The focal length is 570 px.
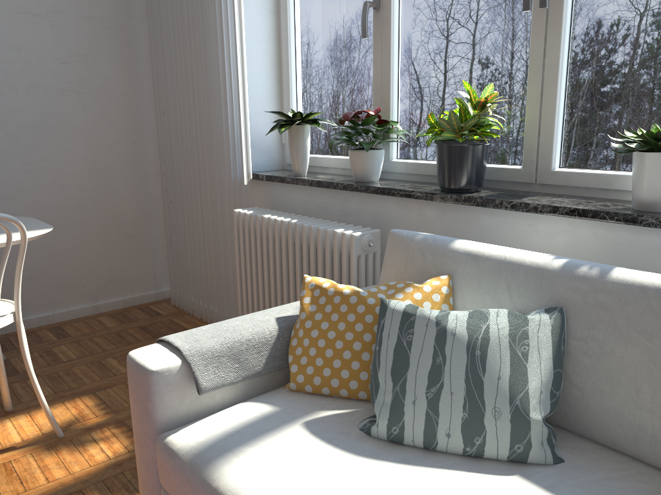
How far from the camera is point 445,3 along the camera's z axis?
7.26 ft

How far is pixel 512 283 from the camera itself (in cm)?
148

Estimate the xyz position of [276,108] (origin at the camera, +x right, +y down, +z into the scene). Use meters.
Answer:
(-0.29, -0.79, 3.04)

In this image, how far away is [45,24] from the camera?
128 inches

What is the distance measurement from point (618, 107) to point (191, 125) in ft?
7.33

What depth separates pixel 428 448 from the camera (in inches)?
50.1

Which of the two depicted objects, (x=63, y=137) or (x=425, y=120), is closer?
(x=425, y=120)

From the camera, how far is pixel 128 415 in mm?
2398

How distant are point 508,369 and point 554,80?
3.61 ft

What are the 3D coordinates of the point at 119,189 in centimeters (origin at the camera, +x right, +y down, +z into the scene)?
(-135, -43, 367)

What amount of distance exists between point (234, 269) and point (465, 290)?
1792 mm

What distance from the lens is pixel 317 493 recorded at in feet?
3.80

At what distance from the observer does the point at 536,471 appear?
1201 mm

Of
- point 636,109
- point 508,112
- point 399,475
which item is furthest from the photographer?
point 508,112

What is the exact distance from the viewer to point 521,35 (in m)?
2.00

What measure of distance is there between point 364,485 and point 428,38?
179cm

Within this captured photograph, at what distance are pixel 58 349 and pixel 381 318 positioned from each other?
2338 mm

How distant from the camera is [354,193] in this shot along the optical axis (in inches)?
94.8

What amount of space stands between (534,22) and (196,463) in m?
1.71

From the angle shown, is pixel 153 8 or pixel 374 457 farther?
pixel 153 8

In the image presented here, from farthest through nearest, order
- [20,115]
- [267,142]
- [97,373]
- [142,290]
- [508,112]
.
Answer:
[142,290], [20,115], [267,142], [97,373], [508,112]

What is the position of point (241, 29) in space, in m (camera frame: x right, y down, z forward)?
(-0.43, -1.08, 2.72)

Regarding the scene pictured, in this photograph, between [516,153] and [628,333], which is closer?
[628,333]
